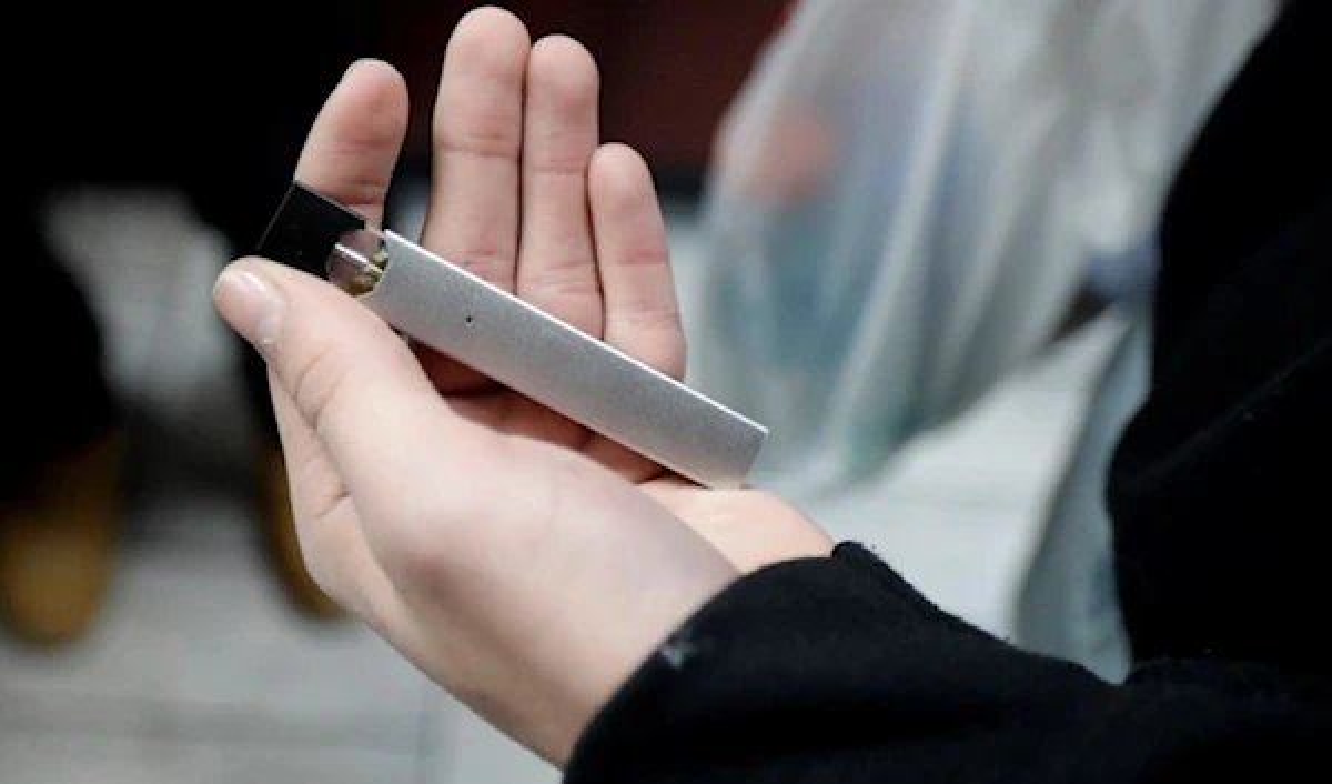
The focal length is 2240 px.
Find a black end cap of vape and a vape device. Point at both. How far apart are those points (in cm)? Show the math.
Black end cap of vape: at (307, 229), depth ≈ 37.6 cm
Vape device: at (516, 343), depth ≈ 38.5 cm
Gap across the image ≈ 3.9 cm
Depth gap = 38.5 − 37.6 = 0.9 cm
Total distance = √(gap across the image² + depth gap²) = √(3.9² + 0.9²) = 4.0 cm
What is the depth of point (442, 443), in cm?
34.2
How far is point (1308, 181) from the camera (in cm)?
41.2
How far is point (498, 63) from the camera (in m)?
0.391
